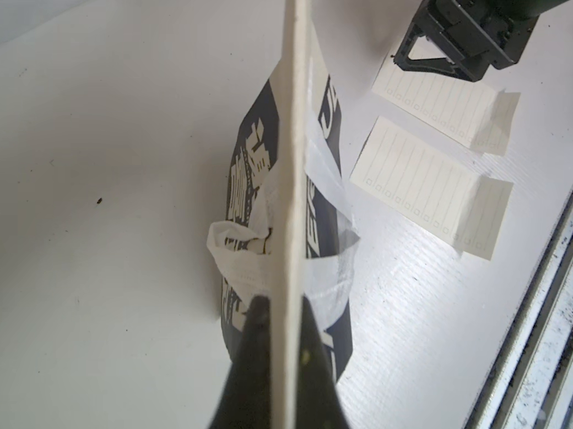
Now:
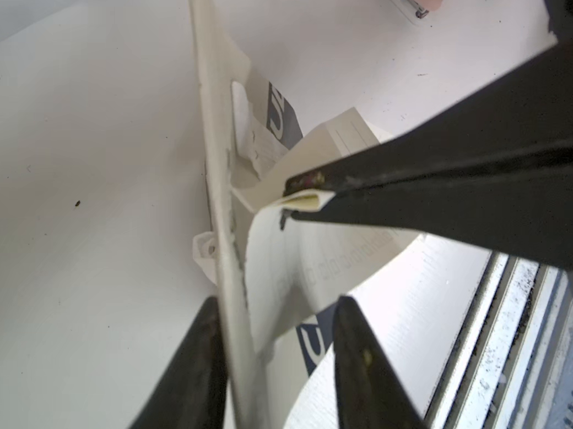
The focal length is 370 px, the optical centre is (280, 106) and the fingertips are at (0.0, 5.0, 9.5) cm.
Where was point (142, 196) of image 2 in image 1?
[162, 196]
